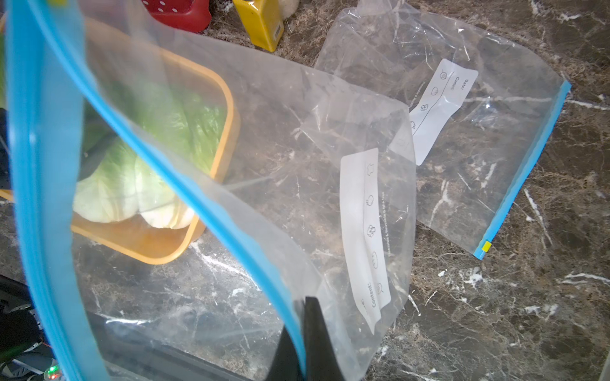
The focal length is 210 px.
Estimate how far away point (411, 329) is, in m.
0.327
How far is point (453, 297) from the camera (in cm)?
32.2
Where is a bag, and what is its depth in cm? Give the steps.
Location: (471, 82)
Endpoints: (319, 54), (531, 169)
Size in the image = sqrt((531 - 319)^2 + (169 - 54)^2) = 241 px
Real size: about 35.0 cm
Depth = focal length * real size / size in the image = 210 * 35.0 / 241 = 30.5 cm
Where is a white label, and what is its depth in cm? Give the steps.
Location: (452, 81)
Endpoints: (419, 101), (448, 118)
Size in the image = sqrt((448 - 419)^2 + (118 - 101)^2) = 34 px
Real size: about 4.9 cm
Depth = focal length * real size / size in the image = 210 * 4.9 / 34 = 30.3 cm
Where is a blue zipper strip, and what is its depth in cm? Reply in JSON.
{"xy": [537, 147], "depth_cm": 30.8}
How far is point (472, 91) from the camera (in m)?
0.313
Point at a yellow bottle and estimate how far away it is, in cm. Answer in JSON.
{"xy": [259, 12], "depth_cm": 25.6}
